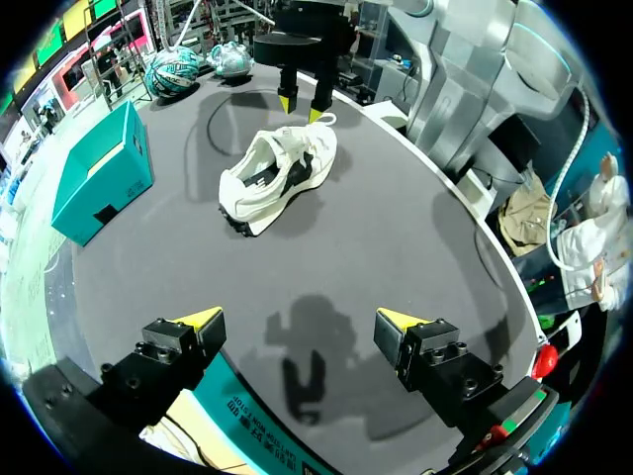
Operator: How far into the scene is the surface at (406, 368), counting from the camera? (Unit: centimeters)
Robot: Close to 6.7 cm.
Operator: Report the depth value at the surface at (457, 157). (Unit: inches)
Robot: 26.3 in.
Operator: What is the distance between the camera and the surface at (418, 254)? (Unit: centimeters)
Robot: That's 36.7 cm.
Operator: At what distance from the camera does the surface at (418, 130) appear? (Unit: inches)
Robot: That's 27.9 in.
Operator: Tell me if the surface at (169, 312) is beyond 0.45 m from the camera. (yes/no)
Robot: no
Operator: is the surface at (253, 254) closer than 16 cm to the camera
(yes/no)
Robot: no
